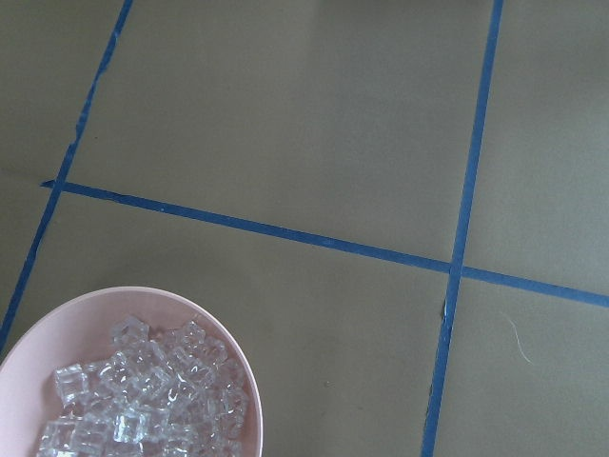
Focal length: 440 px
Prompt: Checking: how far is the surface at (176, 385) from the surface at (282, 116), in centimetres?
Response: ~27.3 cm

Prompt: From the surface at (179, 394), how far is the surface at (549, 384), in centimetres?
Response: 31.5 cm

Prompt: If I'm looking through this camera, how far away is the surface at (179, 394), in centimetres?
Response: The depth is 35.4 cm.

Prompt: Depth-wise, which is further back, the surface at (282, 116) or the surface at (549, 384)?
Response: That's the surface at (282, 116).

